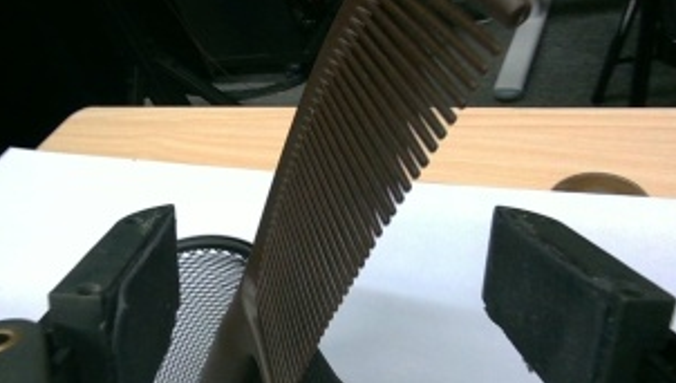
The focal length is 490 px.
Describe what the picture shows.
A dark brown comb stands upright between two black gripper jaws, with a black mesh object behind it on a white-covered wooden table.
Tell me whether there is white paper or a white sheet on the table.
Yes, a white sheet covers much of the table.
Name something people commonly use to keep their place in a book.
A bookmark
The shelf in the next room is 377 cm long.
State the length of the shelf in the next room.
The shelf in the next room is 377 cm long.
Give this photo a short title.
Brown comb between gripper jaws
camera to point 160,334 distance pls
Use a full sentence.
The camera is separated from point 160,334 by 3.3 inches.
